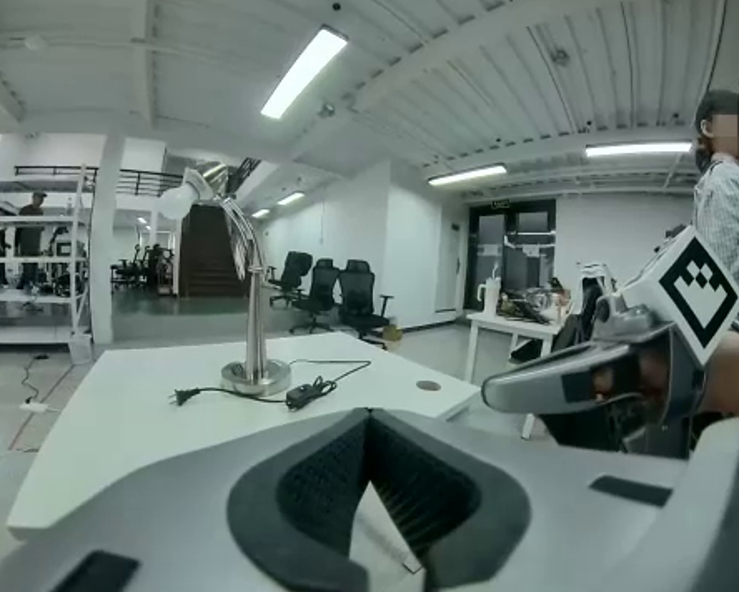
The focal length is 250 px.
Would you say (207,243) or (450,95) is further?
(207,243)

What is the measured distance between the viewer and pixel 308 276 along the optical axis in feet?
16.399

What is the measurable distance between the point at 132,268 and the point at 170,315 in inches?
150.80

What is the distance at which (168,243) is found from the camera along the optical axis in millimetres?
5928

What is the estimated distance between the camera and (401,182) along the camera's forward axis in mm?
3792

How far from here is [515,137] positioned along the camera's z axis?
104.76 inches

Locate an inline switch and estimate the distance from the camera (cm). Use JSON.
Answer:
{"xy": [307, 394], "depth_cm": 42.6}

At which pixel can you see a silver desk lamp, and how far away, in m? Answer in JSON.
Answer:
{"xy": [257, 325], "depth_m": 0.485}

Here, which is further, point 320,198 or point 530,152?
point 320,198

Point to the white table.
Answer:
[147, 441]

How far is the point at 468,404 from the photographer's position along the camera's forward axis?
51.2 cm

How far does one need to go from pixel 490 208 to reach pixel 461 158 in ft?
6.391

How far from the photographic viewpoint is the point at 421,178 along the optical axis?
13.457ft

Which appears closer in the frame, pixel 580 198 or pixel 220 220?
pixel 580 198

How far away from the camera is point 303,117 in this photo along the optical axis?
2.606 meters

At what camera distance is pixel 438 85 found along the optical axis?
197.9 centimetres

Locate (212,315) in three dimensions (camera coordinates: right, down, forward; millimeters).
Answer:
(-2197, 277, 3164)

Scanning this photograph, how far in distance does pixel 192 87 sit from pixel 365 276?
3.018 meters

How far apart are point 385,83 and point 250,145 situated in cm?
220.0

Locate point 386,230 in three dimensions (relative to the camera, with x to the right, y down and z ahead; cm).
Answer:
(26.6, -99.6, 370.6)
